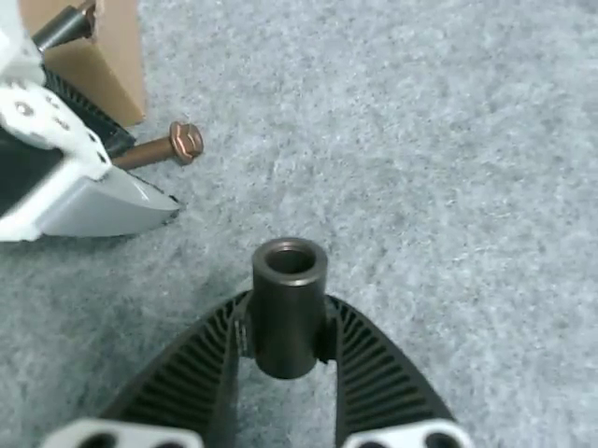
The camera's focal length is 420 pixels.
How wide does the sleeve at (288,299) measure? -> 21 millimeters
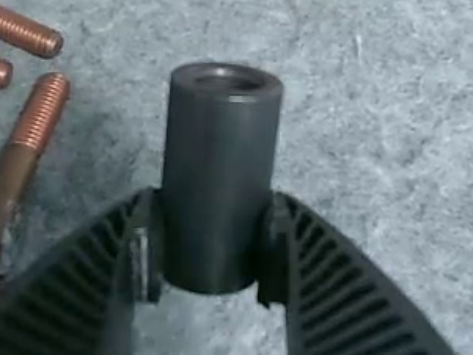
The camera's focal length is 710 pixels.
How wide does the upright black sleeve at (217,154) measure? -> 19 millimeters
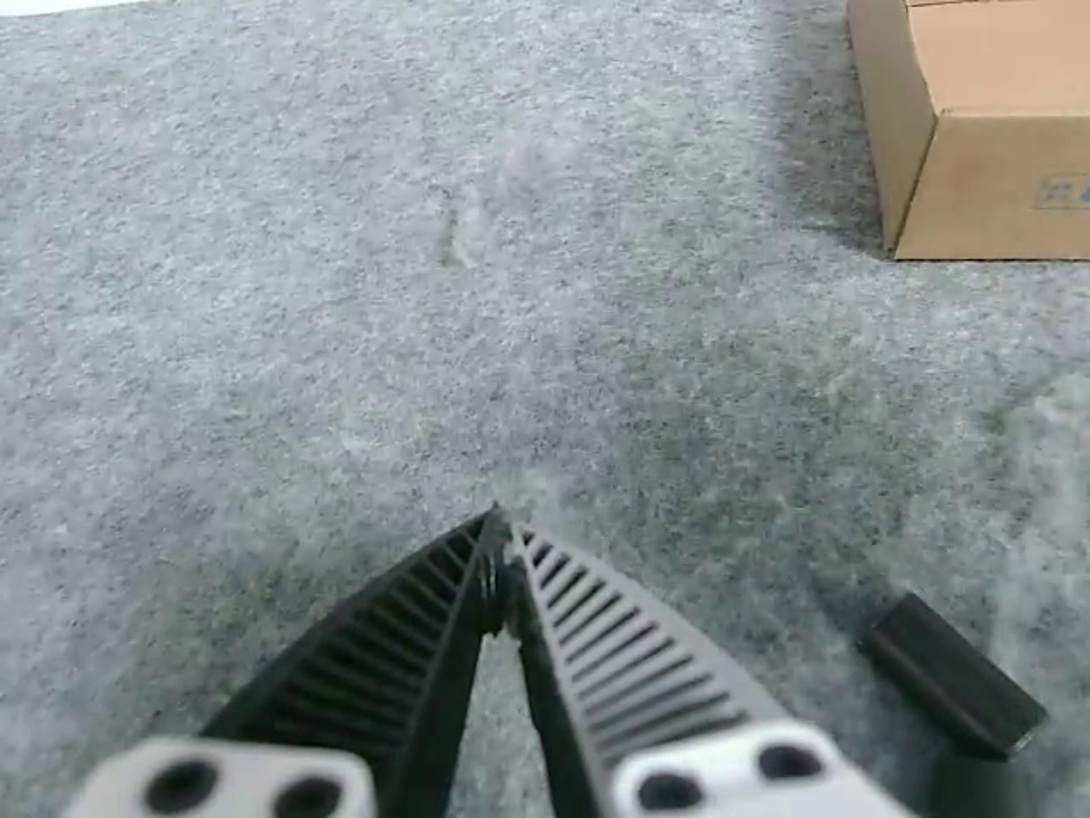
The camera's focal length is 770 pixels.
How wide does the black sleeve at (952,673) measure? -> 17 millimeters
